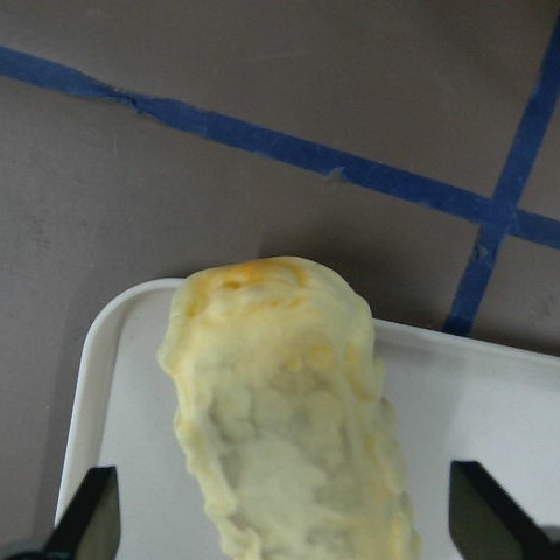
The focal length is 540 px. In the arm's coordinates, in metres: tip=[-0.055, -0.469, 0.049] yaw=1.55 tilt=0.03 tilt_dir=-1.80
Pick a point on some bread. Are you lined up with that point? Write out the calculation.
Bread: at (286, 417)
Going straight down, the gripper lands at: (279, 470)
Error right in the picture ≈ 0.002 m
Error up in the picture ≈ 0.017 m
Picture right, in the arm's axes = (cos(yaw), sin(yaw)) = (cos(1.55), sin(1.55)) = (0.021, 1.000)
Picture up, in the arm's axes = (-sin(yaw), cos(yaw)) = (-1.000, 0.021)
Move = error right × picture right + error up × picture up = 0.002 × (0.021, 1.000) + 0.017 × (-1.000, 0.021) = (-0.017, 0.002) m
Target = tip + move = (-0.055, -0.469) + (-0.017, 0.002) = (-0.072, -0.467) m
Length of the move = √((-0.017)² + 0.002²) = 0.017 m
Lined up (within 0.02 m)? 0.017 < 0.02, so yes
